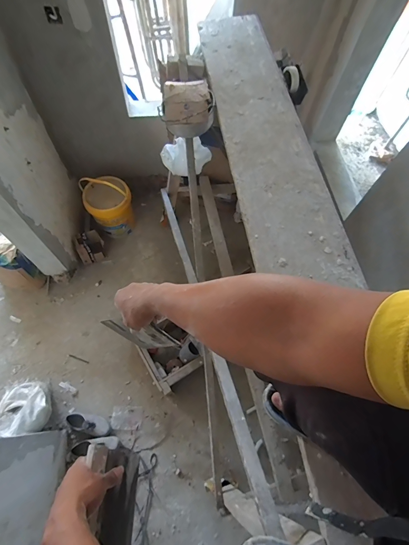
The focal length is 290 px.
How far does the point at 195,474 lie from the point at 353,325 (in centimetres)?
187.6

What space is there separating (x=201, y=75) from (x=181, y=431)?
187.5 cm

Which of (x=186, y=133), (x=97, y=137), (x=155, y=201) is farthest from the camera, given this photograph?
(x=155, y=201)

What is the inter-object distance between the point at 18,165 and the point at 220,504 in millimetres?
1793

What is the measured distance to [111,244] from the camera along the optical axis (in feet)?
7.36

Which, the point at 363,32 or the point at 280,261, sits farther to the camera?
the point at 363,32

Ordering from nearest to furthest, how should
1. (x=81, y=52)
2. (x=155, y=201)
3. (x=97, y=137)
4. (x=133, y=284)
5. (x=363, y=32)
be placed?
(x=133, y=284), (x=363, y=32), (x=81, y=52), (x=97, y=137), (x=155, y=201)

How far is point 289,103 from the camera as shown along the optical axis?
1.06 metres

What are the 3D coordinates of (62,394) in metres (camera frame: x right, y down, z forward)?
(-0.884, 0.762, 1.830)

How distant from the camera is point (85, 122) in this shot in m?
1.90

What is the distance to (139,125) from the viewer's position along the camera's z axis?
78.20 inches

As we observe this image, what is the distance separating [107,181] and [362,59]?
1.59m

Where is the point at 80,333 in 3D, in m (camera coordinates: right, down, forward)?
(-0.864, 0.426, 2.049)

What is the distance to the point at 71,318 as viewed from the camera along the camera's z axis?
2082 millimetres

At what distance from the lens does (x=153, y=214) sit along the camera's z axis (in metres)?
2.45

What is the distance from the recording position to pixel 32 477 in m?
1.32

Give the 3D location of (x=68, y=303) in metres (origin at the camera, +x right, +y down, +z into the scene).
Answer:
(-0.978, 0.225, 2.104)

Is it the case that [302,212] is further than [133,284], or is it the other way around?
[302,212]

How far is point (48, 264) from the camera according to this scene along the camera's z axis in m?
1.85

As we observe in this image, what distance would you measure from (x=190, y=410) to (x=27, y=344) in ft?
3.89

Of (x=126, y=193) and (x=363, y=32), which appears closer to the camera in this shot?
(x=363, y=32)

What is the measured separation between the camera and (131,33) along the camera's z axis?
2.21 metres

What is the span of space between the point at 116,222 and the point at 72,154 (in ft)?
1.77
